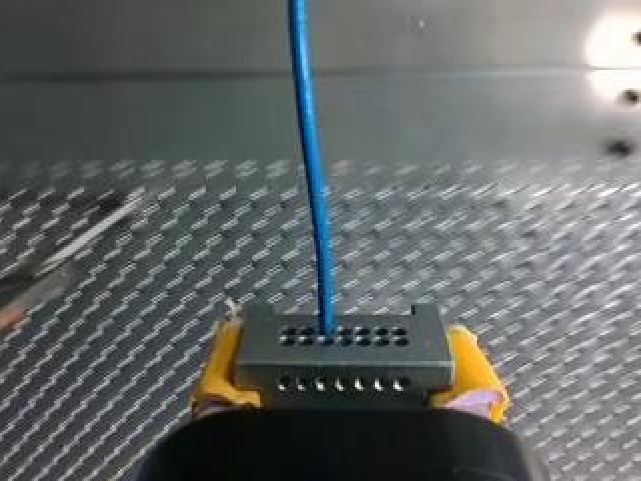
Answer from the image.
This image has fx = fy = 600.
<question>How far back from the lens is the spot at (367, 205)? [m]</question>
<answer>0.383 m</answer>
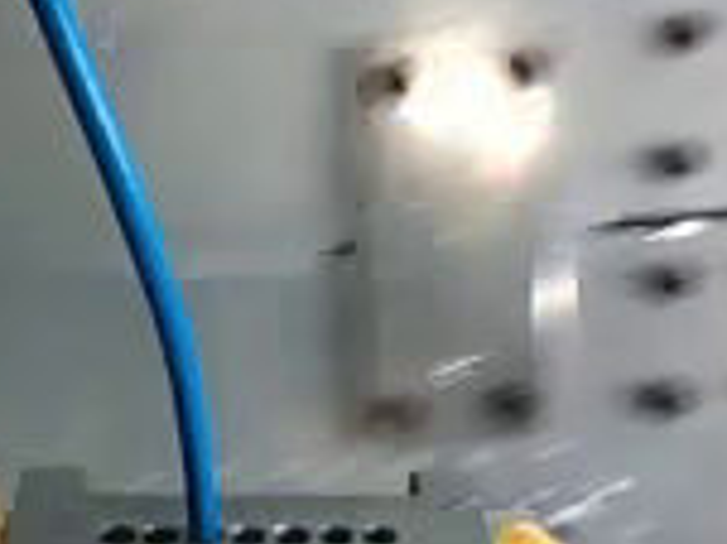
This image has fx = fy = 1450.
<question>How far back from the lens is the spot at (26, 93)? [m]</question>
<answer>0.329 m</answer>
